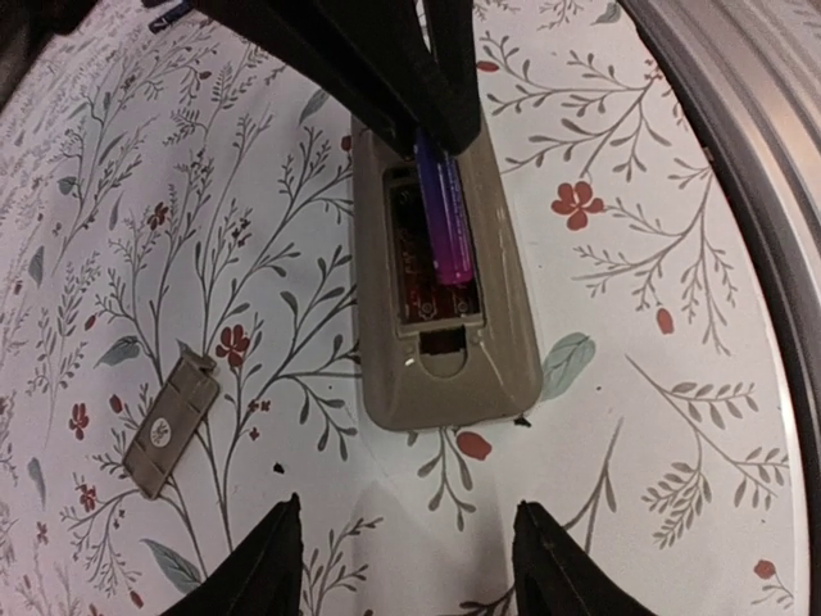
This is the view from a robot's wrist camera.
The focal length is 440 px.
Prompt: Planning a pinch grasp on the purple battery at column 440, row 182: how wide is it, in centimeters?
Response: 1.0 centimeters

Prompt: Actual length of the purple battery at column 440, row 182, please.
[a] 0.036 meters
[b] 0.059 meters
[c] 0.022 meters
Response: a

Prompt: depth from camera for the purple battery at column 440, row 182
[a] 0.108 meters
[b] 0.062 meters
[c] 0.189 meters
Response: a

